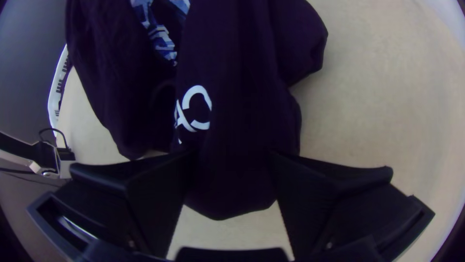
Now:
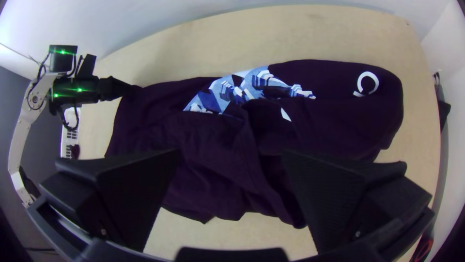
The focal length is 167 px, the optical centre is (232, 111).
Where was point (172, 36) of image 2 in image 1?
out of view
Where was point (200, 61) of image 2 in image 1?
out of view
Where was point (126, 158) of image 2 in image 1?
on the gripper
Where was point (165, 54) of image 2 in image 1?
out of view
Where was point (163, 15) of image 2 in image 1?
out of view
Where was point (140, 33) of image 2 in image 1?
out of view
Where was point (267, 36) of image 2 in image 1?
out of view
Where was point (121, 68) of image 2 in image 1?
out of view
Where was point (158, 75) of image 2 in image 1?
out of view
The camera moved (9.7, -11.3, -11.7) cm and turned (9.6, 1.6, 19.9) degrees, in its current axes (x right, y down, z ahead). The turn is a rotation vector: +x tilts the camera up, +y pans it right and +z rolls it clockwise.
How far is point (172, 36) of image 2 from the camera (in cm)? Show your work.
Same point in image 1: out of view, so can't triangulate
Depth ≈ 38.7 cm
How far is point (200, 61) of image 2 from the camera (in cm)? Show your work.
Same point in image 1: out of view, so can't triangulate
Depth ≈ 33.6 cm
